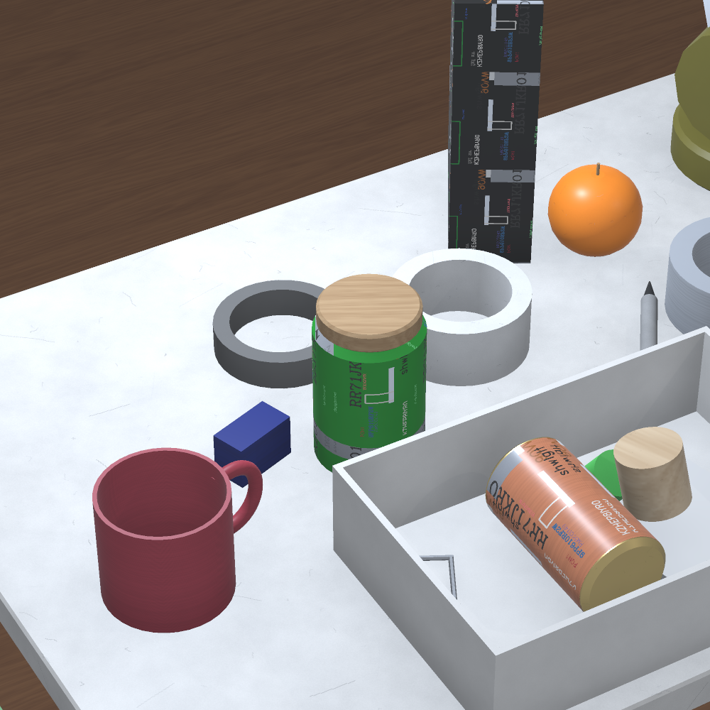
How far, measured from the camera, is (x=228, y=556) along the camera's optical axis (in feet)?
5.220

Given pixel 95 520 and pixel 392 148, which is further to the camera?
pixel 392 148

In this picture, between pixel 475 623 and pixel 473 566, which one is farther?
pixel 473 566

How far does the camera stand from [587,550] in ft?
5.131

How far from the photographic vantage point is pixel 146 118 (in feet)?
11.399

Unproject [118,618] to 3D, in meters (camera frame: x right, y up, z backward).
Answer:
(-0.154, -0.172, -1.602)

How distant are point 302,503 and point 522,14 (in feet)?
1.274

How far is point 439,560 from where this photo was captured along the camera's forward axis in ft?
5.388

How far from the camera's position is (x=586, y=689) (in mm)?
1538

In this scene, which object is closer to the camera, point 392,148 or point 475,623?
point 475,623

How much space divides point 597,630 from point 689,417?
11.48 inches

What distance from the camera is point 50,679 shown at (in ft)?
5.166

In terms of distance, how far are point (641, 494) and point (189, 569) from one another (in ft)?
0.981

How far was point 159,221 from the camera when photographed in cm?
327.8

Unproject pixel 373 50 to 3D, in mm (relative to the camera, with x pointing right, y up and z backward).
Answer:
(27, 447, -3617)

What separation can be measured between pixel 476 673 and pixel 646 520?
18.6 centimetres

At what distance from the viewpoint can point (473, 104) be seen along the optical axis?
1820mm
